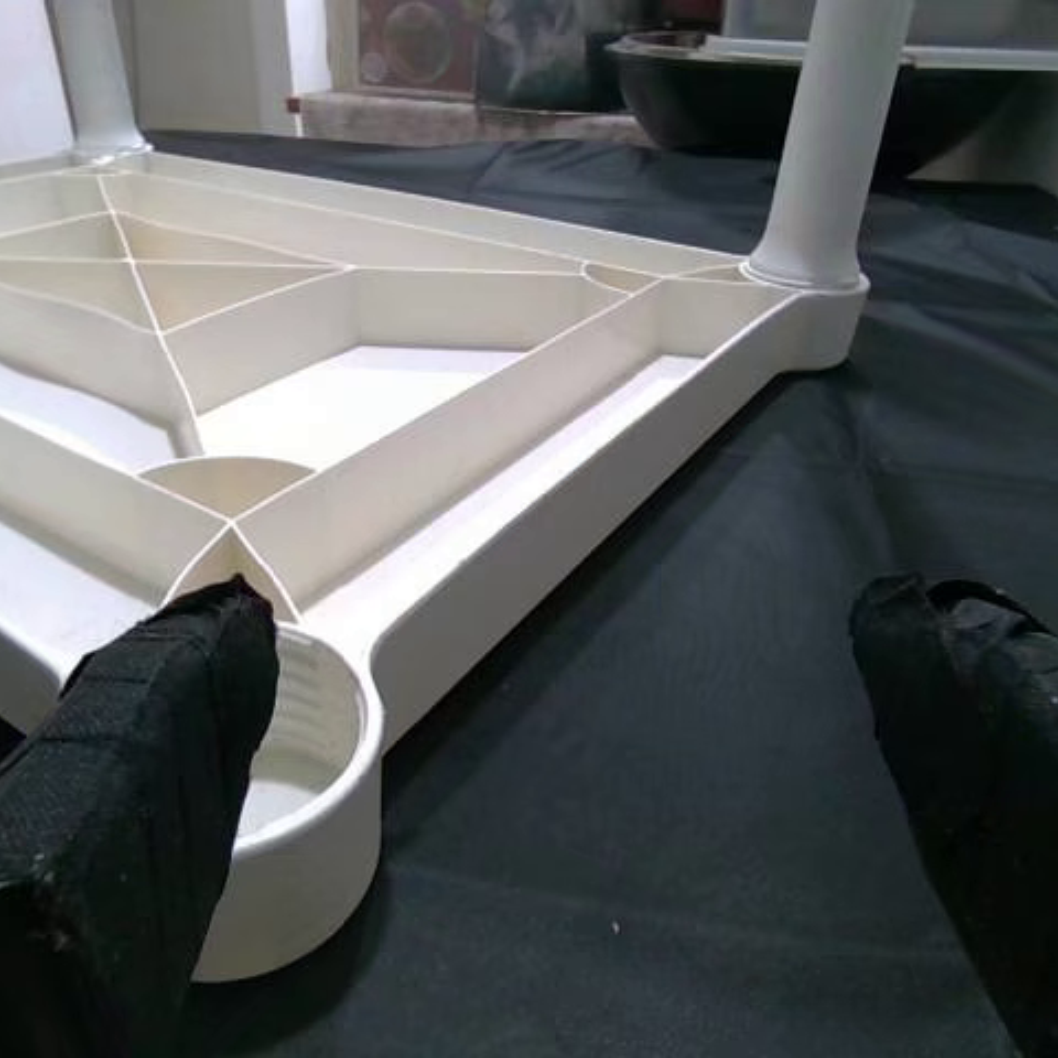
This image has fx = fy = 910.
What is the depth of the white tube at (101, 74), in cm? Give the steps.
True size ≈ 4.0 cm
Edges: (64, 81), (125, 70)
Size in pixels = sqrt((125 - 64)^2 + (81 - 70)^2) = 62 px
Distance = focal length * true size / size in pixels = 910 * 4.0 / 62 = 58.7 cm
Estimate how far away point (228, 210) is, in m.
0.522
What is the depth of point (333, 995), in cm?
14.6
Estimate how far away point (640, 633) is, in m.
0.232
